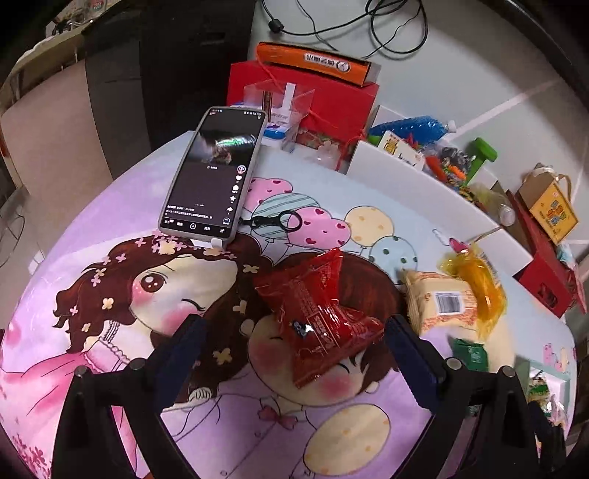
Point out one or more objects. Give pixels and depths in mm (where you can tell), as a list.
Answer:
- black key ring (284, 221)
- red snack packet (316, 317): 135 mm
- cartoon tablecloth (110, 228): 174 mm
- yellow packet (479, 284): 186 mm
- beige packet (441, 302): 157 mm
- phone (213, 173): 200 mm

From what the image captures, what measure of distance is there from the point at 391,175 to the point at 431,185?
0.211ft

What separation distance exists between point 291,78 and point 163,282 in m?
0.416

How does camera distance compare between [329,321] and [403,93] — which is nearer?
[329,321]

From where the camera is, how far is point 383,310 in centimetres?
18.6

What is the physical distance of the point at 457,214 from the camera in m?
0.285

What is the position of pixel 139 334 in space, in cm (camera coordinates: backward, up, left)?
(-13.5, -6.1, 11.6)

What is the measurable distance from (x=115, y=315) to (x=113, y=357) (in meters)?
0.034

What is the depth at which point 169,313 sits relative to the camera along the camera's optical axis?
0.147 metres

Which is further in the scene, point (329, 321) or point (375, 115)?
point (375, 115)

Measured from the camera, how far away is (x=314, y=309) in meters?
0.137

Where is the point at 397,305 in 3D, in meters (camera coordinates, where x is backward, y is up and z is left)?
(-0.191, -0.048, -0.096)

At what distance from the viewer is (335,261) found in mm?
163

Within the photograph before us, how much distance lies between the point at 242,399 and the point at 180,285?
0.097 meters

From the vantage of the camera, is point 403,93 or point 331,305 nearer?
point 331,305

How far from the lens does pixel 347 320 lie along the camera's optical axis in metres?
0.138

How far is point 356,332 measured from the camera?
0.135m

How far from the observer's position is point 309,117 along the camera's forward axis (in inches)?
15.39
